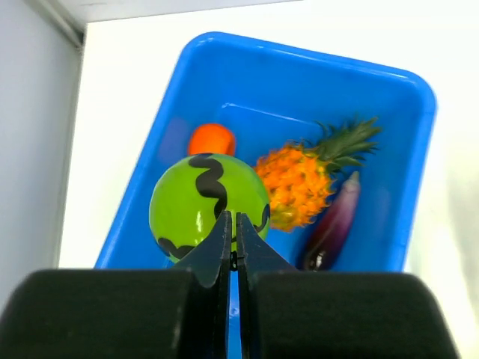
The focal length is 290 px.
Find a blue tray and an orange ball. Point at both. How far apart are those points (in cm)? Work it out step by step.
Blue tray: pixel (408, 143), depth: about 31.9 cm
Orange ball: pixel (211, 139), depth: about 38.9 cm
Gap across the image: about 22.4 cm
Depth gap = 38.9 - 31.9 = 7.0 cm
Total distance = sqrt(gap across the image^2 + depth gap^2) = sqrt(22.4^2 + 7.0^2) = 23.5 cm
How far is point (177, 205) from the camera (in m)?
0.16
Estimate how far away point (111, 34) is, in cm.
54.6
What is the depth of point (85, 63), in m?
0.54
